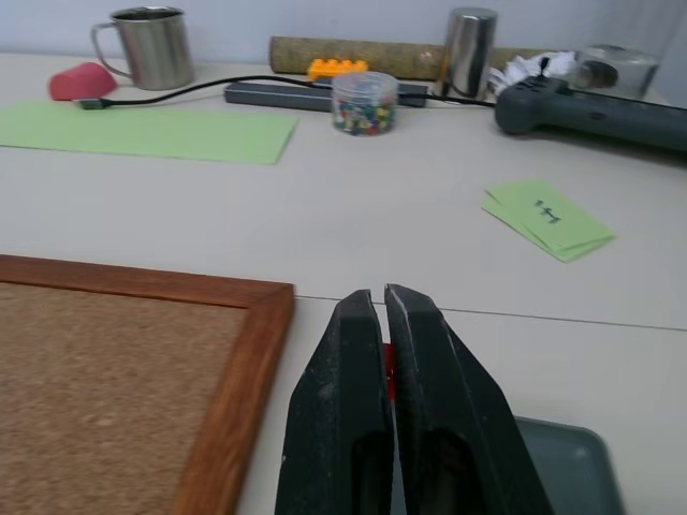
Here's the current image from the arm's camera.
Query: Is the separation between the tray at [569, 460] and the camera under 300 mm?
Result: yes
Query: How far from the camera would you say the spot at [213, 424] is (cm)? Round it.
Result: Roughly 15 cm from the viewpoint.
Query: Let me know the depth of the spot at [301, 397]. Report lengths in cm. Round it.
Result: The depth is 7 cm.
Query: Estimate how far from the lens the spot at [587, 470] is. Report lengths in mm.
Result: Depth: 152 mm.
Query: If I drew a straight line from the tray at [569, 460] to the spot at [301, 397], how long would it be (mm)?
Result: My estimate is 139 mm.
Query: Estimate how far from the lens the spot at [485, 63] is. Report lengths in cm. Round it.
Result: The depth is 45 cm.
